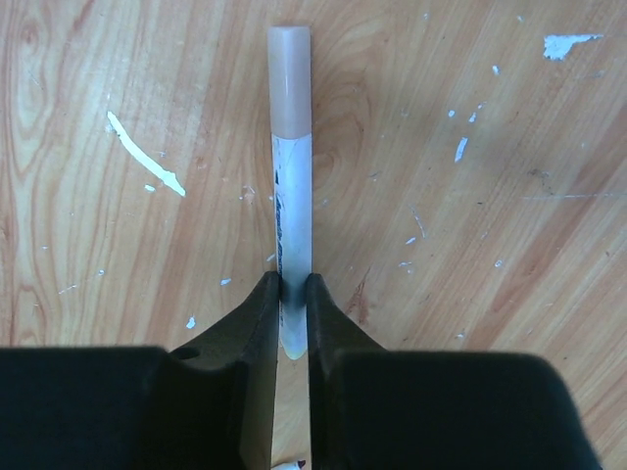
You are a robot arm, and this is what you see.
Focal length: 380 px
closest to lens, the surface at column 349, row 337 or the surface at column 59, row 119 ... The surface at column 349, row 337
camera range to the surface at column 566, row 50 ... 11.9 cm
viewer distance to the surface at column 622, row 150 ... 13.6 cm
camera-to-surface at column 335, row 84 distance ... 11.9 cm
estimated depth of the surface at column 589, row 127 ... 13.1 cm
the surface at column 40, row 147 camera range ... 12.2 cm
